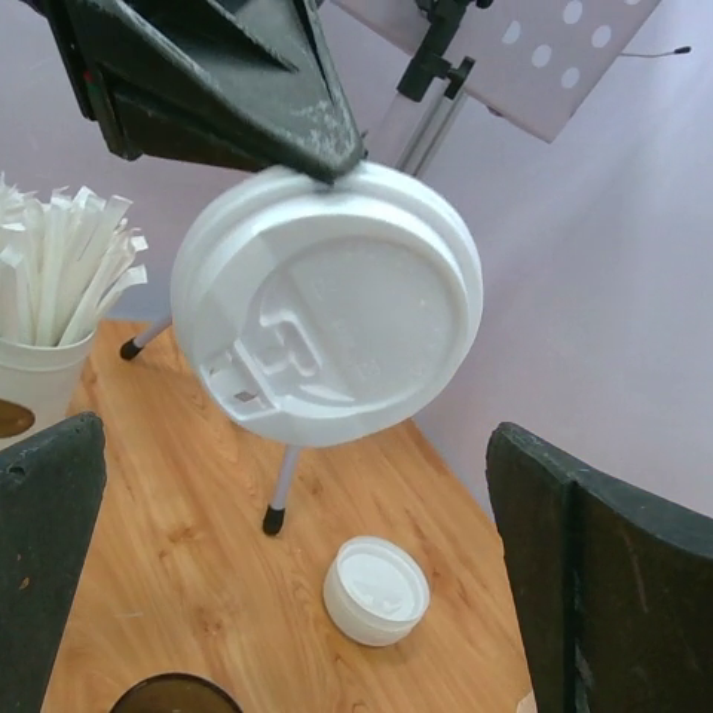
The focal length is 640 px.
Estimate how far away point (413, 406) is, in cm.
19.2
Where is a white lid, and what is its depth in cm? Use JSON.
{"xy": [329, 290], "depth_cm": 16.7}
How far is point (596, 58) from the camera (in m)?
0.62
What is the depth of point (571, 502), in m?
0.10
